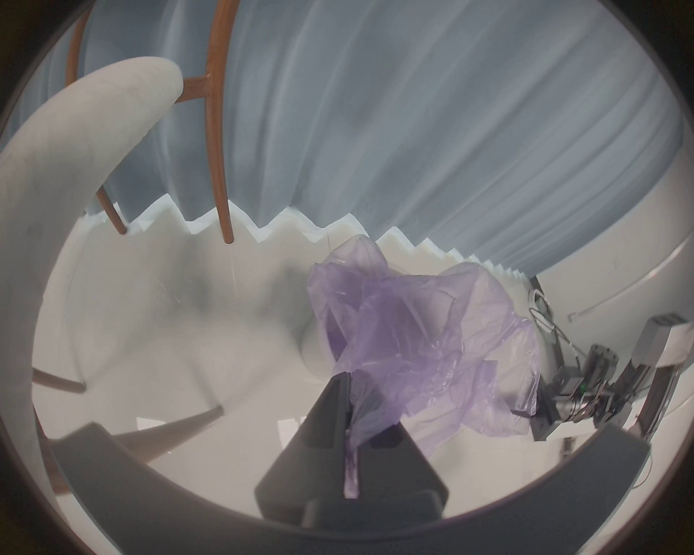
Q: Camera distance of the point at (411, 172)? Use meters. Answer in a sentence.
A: From where the picture was taken, the point at (411, 172) is about 0.441 meters away.
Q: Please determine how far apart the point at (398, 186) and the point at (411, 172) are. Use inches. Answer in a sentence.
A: The straight-line distance between the point at (398, 186) and the point at (411, 172) is 2.1 inches.
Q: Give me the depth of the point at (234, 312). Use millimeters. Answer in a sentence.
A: The distance from the camera to the point at (234, 312) is 397 millimeters.
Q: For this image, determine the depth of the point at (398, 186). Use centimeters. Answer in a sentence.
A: In camera coordinates, the point at (398, 186) has a depth of 48.3 centimeters.
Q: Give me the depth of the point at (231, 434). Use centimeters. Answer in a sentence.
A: The point at (231, 434) lies at roughly 27.6 centimeters from the camera.
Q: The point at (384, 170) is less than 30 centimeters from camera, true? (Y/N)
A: N
